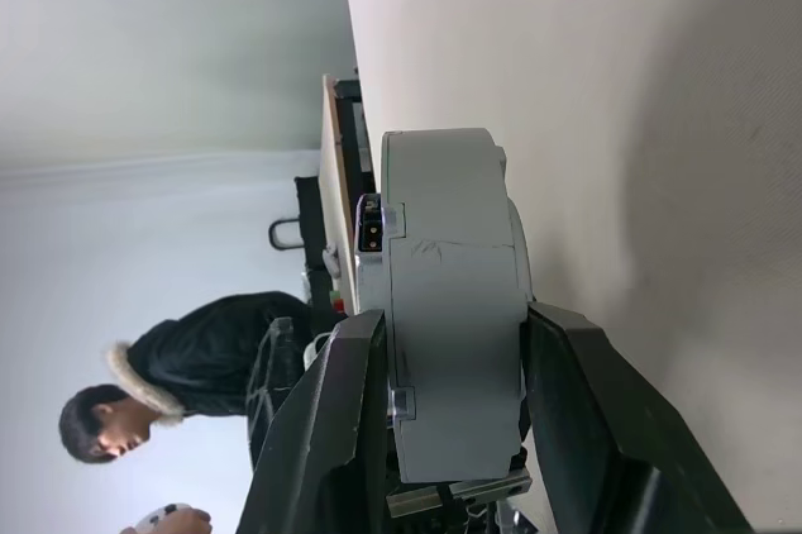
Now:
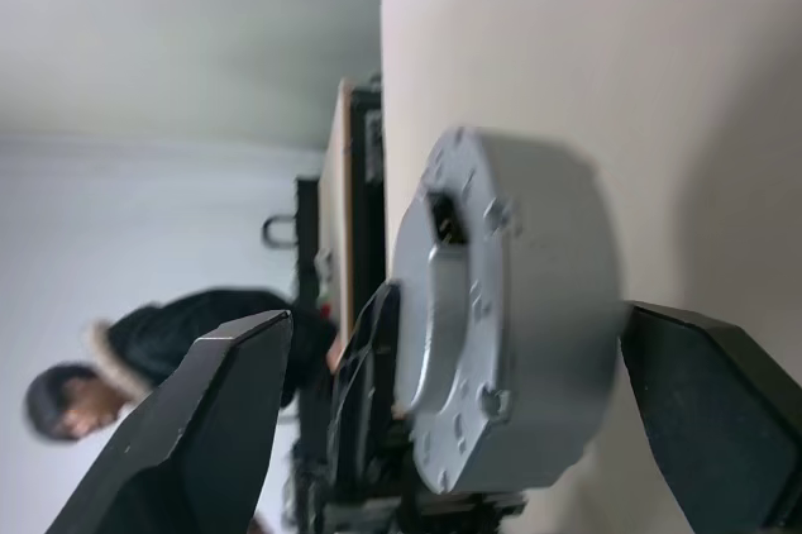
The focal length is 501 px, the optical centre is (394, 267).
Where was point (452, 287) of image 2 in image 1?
moved
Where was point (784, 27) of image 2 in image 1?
out of view
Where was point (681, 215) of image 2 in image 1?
[620, 170]
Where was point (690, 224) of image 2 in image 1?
[628, 178]
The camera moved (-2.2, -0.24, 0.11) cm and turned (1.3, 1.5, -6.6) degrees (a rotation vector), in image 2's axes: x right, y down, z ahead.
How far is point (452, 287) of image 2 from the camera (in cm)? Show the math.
Same point in image 1: it moved, so can't triangulate
Depth by eye ≈ 10.2 cm
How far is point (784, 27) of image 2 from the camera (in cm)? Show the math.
Same point in image 1: out of view, so can't triangulate
Depth by eye ≈ 12.9 cm
